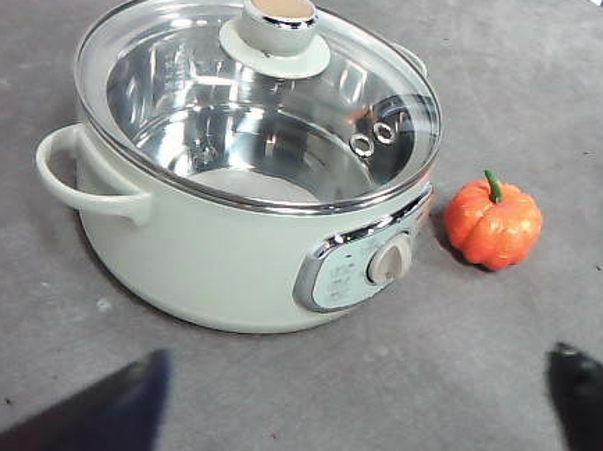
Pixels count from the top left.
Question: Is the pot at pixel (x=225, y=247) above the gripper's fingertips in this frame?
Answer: Yes.

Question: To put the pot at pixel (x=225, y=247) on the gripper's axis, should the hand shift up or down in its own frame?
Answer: Down.

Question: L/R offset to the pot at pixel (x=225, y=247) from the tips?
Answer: Left 0.078 metres.

